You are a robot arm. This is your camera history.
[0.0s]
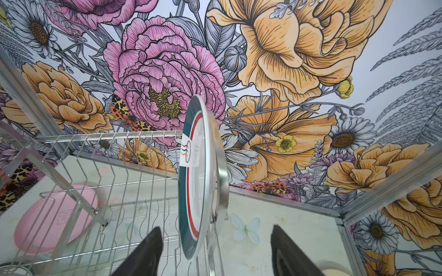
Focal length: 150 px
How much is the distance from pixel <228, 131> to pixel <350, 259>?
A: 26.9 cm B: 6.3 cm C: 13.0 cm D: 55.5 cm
D: 55.5 cm

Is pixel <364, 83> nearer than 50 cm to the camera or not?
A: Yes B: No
A: Yes

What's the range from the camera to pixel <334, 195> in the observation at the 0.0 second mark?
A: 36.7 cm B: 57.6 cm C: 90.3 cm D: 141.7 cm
B: 57.6 cm

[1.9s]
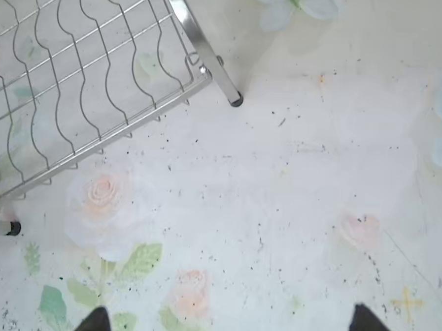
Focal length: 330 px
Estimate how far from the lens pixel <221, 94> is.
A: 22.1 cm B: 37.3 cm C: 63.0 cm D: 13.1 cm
B: 37.3 cm

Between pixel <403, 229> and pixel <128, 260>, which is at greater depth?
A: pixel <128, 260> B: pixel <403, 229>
A: pixel <128, 260>

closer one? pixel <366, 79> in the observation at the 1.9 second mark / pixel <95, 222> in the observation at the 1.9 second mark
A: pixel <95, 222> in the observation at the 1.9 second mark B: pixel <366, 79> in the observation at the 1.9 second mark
B: pixel <366, 79> in the observation at the 1.9 second mark

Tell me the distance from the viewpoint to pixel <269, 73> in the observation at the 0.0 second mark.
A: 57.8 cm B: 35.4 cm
B: 35.4 cm

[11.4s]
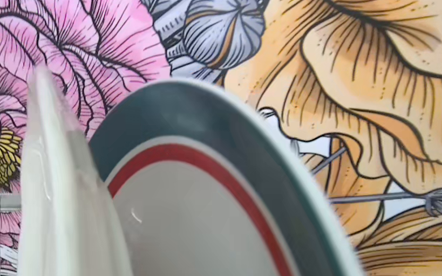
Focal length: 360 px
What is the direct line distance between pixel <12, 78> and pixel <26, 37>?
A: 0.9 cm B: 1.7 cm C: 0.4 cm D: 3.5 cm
D: 3.5 cm

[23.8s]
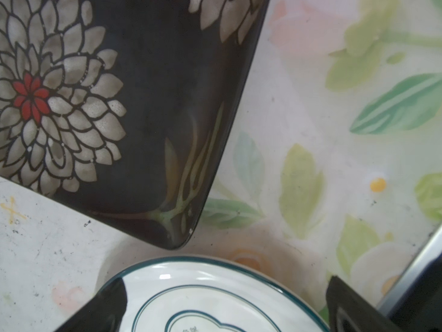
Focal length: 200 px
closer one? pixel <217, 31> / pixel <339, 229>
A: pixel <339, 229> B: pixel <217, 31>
B: pixel <217, 31>

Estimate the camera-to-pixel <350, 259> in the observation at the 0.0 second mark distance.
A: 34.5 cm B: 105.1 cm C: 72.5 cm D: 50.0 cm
D: 50.0 cm

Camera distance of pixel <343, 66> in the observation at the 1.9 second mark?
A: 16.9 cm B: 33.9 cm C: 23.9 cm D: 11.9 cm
B: 33.9 cm

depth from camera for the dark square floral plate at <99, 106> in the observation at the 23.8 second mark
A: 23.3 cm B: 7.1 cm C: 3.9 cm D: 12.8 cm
D: 12.8 cm

